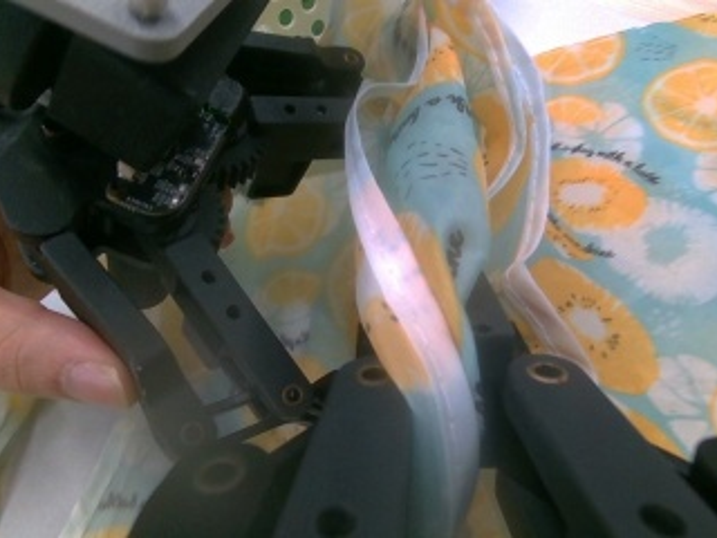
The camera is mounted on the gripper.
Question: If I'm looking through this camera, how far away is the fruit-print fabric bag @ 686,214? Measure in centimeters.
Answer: Approx. 18.4 centimeters.

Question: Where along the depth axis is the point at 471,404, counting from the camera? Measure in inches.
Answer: Approx. 3.0 inches.

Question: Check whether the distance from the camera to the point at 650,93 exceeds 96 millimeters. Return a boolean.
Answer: True

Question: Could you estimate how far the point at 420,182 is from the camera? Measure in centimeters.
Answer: Approx. 9.8 centimeters.

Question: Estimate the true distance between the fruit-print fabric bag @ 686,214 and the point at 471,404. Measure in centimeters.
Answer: Approx. 16.2 centimeters.

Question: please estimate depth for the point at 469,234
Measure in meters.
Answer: Approx. 0.091 meters.

